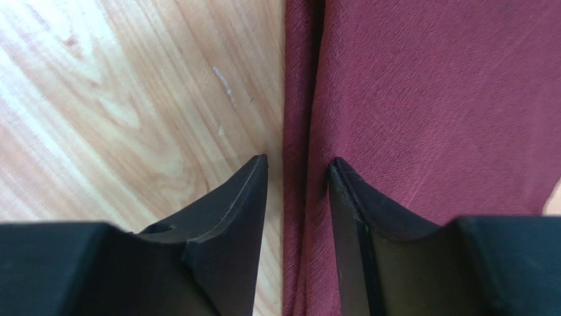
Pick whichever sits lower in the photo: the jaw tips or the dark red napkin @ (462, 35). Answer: The jaw tips
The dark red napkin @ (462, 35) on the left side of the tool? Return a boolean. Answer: False
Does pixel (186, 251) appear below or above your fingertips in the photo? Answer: Below
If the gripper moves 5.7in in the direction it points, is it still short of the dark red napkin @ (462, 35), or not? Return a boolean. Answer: False
